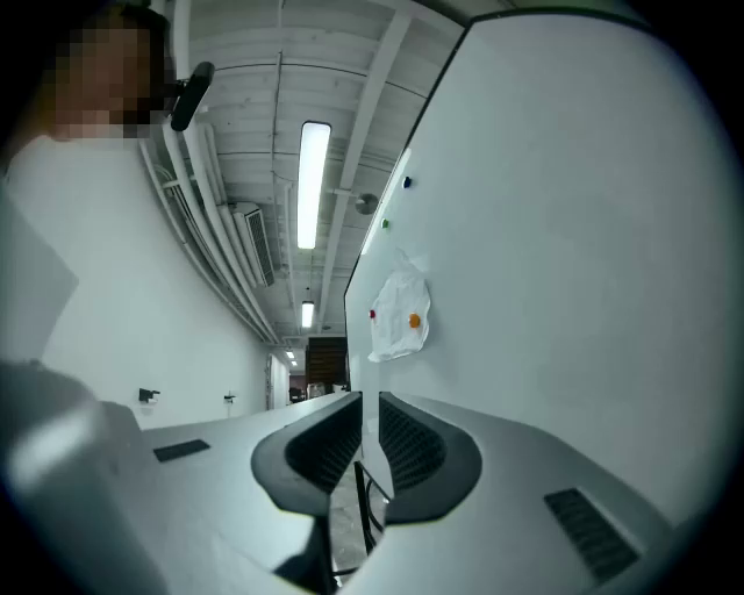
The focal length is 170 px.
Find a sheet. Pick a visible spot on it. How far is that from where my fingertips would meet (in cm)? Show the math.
Where the fingertips would meet: at (361, 380), depth ~ 10.7 cm
Sheet: at (400, 316), depth ~ 39.4 cm
Ahead = object depth - fingertip depth = 39.4 - 10.7 = 28.7 cm
Right of the fingertips ~ 7.2 cm
Down from the fingertips ~ -1.0 cm
Distance = sqrt(ahead**2 + right**2 + down**2) = sqrt(28.7**2 + 7.2**2 + (-1.0)**2) = 29.6 cm
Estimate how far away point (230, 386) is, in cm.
253.5
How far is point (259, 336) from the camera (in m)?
4.179
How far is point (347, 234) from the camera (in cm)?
213.9
